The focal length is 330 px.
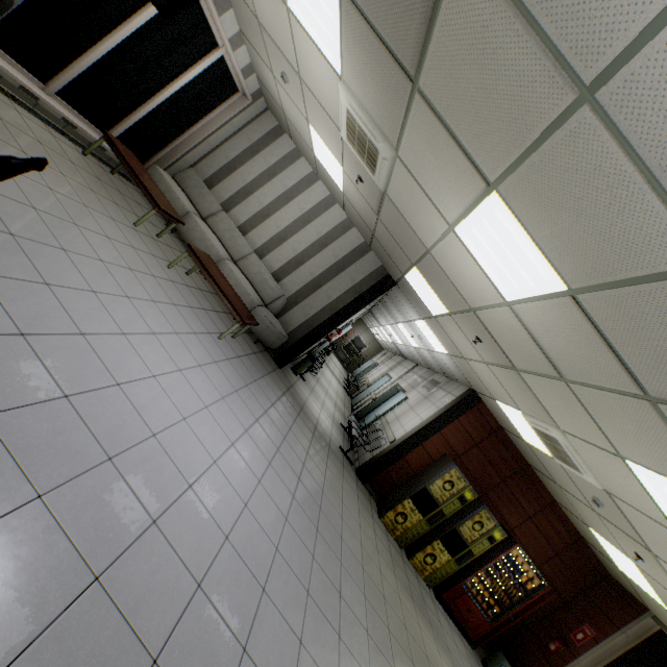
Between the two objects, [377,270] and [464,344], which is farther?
[377,270]

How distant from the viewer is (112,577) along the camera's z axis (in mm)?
1727

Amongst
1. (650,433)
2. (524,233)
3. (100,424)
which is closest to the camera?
(100,424)

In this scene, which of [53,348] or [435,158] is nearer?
[53,348]

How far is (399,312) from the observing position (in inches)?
373

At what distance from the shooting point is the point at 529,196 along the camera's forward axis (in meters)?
2.28

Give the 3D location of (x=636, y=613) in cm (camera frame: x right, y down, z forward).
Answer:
(591, 547, 652)

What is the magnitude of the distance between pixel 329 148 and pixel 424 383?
24.5 ft

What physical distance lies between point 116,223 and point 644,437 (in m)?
6.55

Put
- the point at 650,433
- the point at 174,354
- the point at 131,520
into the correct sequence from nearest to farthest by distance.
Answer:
the point at 131,520 < the point at 650,433 < the point at 174,354

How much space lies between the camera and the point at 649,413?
2639 mm

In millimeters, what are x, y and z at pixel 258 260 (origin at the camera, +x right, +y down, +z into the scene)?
(-1700, -1676, 7609)

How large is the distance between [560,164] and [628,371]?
1.71 metres

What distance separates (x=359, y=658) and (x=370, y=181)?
555 centimetres

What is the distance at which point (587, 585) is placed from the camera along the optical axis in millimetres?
7426

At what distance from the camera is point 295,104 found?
18.6ft

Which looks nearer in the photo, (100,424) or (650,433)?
(100,424)

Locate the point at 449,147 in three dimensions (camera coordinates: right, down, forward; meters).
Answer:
(0.95, -1.51, 2.71)

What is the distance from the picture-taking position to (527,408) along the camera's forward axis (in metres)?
5.11

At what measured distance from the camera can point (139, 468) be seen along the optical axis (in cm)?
233

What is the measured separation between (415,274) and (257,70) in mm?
4897

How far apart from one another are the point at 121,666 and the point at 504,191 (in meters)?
3.54

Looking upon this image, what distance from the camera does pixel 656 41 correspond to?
124 cm
